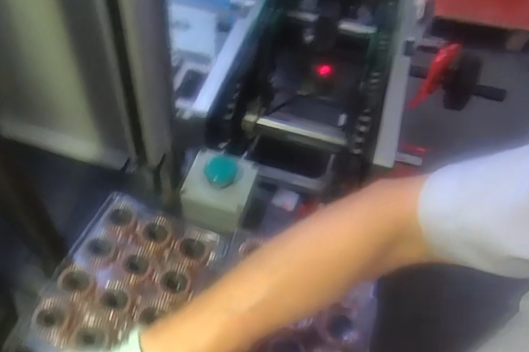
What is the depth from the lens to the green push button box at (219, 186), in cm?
56.0
